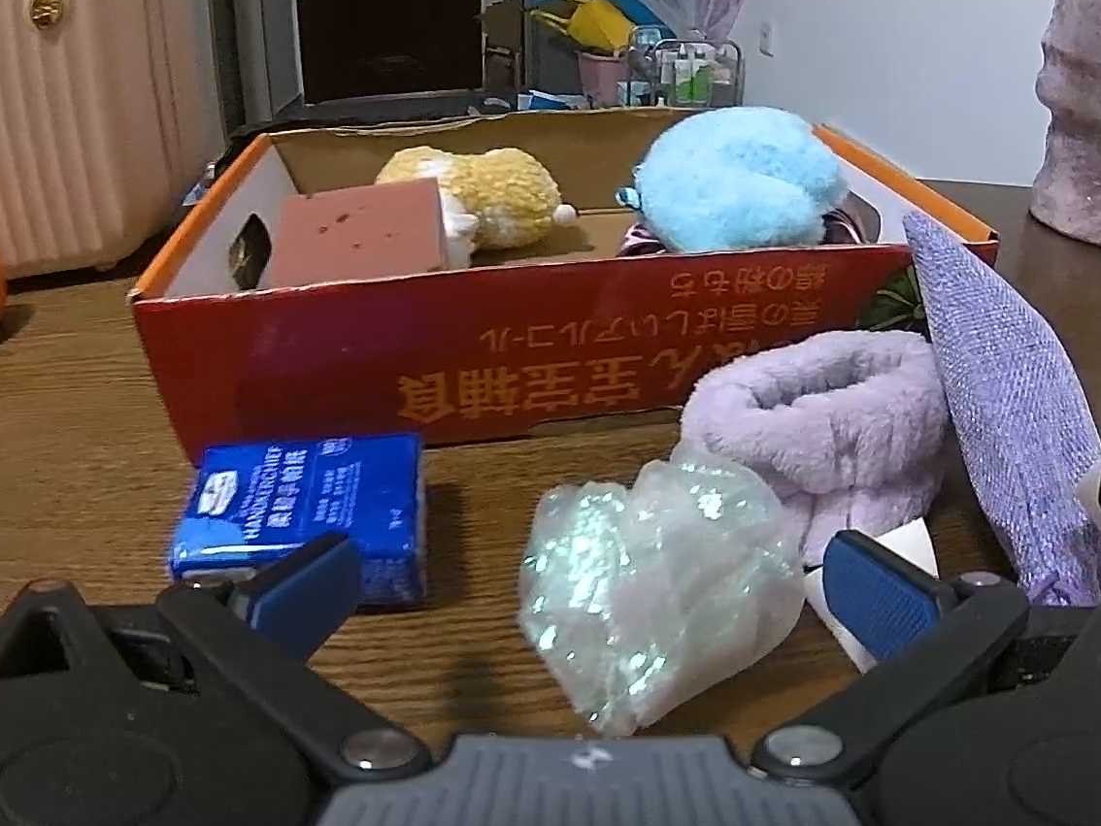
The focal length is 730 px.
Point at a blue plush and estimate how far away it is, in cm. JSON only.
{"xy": [740, 182], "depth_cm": 27.4}
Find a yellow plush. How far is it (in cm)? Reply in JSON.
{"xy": [483, 187], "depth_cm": 36.9}
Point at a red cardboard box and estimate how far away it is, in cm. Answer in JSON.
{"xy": [502, 343], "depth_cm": 23.6}
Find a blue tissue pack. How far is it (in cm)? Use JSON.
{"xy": [308, 503], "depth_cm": 19.3}
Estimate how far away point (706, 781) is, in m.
0.055
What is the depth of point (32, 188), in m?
0.335
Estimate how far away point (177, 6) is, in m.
0.386
